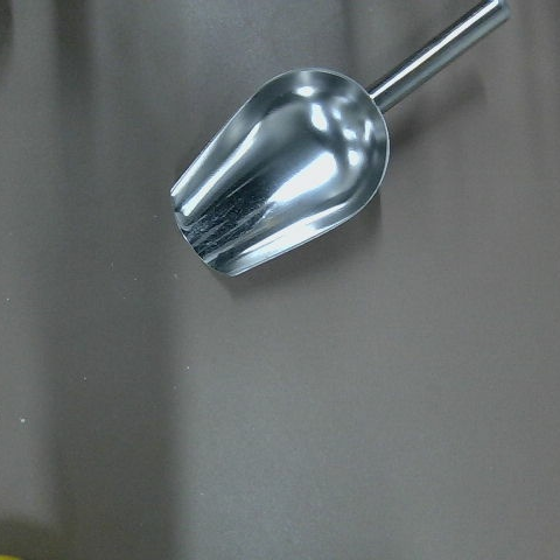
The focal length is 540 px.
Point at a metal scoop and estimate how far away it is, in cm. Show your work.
Pixel: (286, 168)
Edges: (296, 70), (386, 166)
Size in pixels = √((386 - 296)² + (166 - 70)²) = 132 px
True size ≈ 8.0 cm
Distance from the camera = focal length × true size / size in pixels = 540 × 8.0 / 132 = 32.7 cm
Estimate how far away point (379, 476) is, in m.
0.371
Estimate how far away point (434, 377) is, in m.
0.371
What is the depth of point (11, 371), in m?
0.368
